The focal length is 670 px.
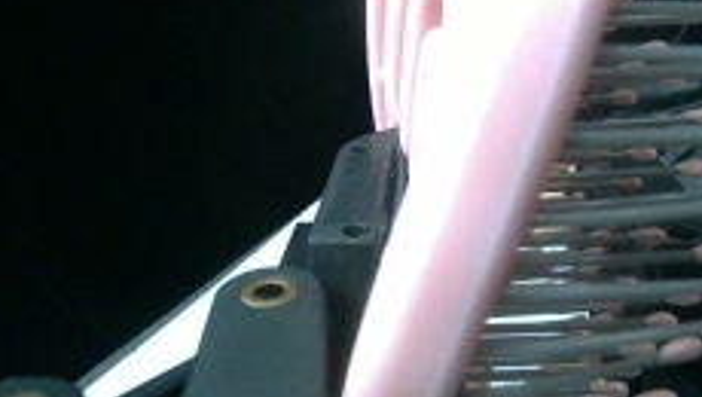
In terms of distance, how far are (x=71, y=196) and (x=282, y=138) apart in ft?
1.214

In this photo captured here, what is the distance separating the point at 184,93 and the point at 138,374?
68.2cm

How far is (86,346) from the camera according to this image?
1157 millimetres

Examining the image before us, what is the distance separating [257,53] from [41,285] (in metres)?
0.506

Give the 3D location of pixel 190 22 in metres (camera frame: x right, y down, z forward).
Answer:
(-0.259, -0.289, 1.103)

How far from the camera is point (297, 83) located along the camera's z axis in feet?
4.093

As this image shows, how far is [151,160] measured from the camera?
1.129 metres

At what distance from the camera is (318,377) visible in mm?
62

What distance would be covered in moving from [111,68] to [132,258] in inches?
12.43

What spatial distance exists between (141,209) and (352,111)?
1.444 feet

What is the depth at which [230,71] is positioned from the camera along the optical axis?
1.166m

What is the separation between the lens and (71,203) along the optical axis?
1.078m

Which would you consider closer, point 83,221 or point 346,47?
point 83,221

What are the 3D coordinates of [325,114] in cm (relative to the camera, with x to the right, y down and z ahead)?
(-4.7, -16.5, 130.0)

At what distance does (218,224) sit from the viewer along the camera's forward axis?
4.048 ft

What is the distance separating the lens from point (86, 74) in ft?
3.404

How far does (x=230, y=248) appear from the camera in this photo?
126.5cm

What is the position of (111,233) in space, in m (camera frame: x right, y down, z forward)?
(-0.383, 0.054, 1.126)

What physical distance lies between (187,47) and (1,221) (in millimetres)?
378
